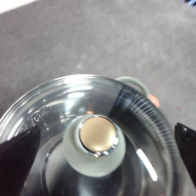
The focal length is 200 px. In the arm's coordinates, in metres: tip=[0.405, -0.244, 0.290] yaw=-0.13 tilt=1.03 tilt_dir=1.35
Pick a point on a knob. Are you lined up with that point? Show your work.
Knob: pixel (98, 136)
Where the gripper would land if it went straight down: (94, 174)
Gap right in the image: about 0.000 m
Gap up in the image: about 0.030 m
Image right, in the arm's axes = (cos(yaw), sin(yaw)) = (cos(-0.13), sin(-0.13)) = (0.992, -0.130)
Image up, in the arm's axes = (-sin(yaw), cos(yaw)) = (0.130, 0.992)
Move = gap right * image right + gap up * image up = 0.000 * (0.992, -0.130) + 0.030 * (0.130, 0.992) = (0.004, 0.030) m
New position = tip + move = (0.405, -0.244) + (0.004, 0.030) = (0.409, -0.214) m
Length of the move = sqrt(0.004^2 + 0.030^2) = 0.030 m
Lined up (within 0.02 m)? 0.030 >= 0.02, so no
